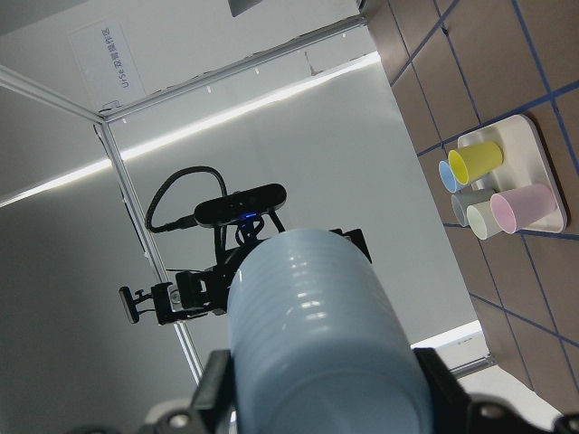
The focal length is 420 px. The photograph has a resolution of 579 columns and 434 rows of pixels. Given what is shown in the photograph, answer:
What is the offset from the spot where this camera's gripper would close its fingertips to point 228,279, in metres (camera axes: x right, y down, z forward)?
(-0.059, -0.010, 0.156)

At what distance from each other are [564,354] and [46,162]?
264.3 centimetres

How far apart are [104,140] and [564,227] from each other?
133.9cm

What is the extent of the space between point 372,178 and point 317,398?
2.442 m

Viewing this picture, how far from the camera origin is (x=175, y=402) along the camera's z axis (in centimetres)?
11.5

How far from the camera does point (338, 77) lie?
2447 millimetres

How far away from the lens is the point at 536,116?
69.1 centimetres

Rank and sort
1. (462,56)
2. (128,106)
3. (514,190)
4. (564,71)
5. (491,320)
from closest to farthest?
(564,71), (514,190), (462,56), (491,320), (128,106)

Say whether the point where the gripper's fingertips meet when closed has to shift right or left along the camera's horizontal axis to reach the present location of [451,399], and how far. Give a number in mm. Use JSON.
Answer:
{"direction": "right", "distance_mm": 33}

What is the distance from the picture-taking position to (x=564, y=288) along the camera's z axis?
31.65 inches

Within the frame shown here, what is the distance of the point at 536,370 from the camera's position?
106.2cm

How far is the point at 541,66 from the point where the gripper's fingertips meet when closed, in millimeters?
665

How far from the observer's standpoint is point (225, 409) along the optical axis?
0.130 metres

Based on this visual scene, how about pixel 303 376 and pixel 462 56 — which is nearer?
pixel 303 376

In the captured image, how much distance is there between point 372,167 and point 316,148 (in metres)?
0.350

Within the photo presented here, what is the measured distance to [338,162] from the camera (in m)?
2.492

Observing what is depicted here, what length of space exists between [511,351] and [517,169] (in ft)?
2.071

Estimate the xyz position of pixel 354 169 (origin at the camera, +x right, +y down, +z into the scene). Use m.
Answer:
(0.372, -0.282, 2.493)

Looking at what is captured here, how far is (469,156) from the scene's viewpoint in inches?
32.70

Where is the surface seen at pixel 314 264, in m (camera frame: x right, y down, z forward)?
(0.008, 0.017, 0.151)

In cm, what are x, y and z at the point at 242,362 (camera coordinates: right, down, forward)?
(-1.5, 4.5, 13.1)

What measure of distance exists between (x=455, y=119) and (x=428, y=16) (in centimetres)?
23.6

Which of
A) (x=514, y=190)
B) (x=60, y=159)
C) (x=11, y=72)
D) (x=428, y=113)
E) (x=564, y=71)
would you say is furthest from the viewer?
(x=60, y=159)

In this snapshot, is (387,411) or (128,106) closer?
(387,411)

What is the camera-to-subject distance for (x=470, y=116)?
0.910m

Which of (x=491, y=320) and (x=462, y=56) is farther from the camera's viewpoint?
(x=491, y=320)

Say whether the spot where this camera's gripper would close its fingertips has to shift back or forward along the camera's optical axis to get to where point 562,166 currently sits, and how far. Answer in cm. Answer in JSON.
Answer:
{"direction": "forward", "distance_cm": 51.5}
